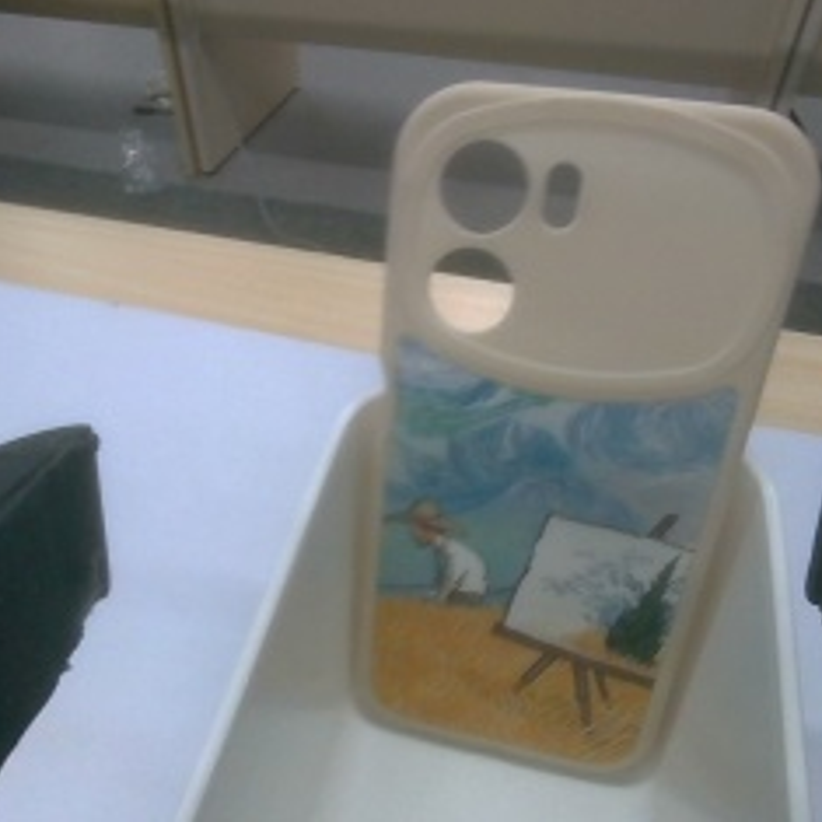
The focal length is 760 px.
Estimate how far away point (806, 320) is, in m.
1.436
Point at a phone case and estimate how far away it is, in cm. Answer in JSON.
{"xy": [627, 201], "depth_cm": 14.9}
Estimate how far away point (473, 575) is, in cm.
18.9
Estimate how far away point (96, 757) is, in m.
0.220
